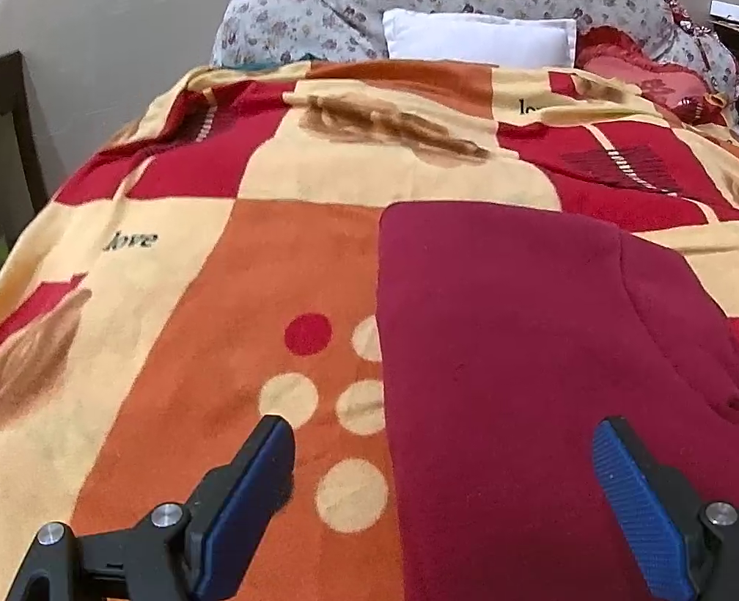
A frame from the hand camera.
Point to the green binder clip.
I can't spot any green binder clip.
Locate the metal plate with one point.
I don't see the metal plate anywhere in the frame.
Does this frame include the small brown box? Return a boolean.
False
What's the depth to the patterned blanket located at (213,274)?
29.5 centimetres.
